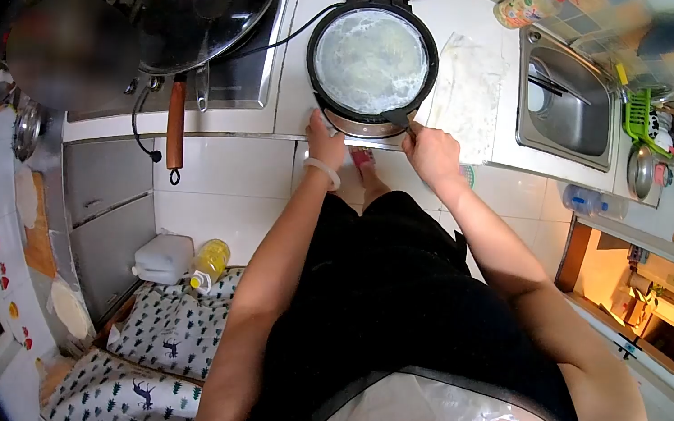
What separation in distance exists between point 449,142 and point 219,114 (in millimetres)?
470

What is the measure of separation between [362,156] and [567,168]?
0.869 meters

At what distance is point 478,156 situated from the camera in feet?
2.048

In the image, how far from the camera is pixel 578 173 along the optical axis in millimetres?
674

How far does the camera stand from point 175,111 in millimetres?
389

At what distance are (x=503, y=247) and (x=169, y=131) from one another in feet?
1.774

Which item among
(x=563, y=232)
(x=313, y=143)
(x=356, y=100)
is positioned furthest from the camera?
(x=563, y=232)

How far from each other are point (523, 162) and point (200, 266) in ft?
4.268

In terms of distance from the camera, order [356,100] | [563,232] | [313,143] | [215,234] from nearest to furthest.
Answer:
[313,143] < [356,100] < [215,234] < [563,232]

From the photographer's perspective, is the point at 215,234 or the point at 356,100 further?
the point at 215,234

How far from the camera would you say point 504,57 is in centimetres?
55.3

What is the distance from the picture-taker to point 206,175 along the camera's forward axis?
4.833 feet

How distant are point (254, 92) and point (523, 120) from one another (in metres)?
0.691

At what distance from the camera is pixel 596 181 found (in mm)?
689

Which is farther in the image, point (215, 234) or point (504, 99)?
point (215, 234)

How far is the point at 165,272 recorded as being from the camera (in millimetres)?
1052

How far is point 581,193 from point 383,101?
5.246 feet

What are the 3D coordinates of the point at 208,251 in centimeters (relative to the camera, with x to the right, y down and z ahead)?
(-62.8, 19.0, 123.3)

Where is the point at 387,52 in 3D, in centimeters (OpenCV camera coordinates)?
(9.7, -34.1, 52.2)

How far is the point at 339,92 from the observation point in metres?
0.547

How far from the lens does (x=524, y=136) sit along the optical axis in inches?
24.16

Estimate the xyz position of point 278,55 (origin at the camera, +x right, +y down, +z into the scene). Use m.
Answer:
(-0.140, -0.336, 0.533)
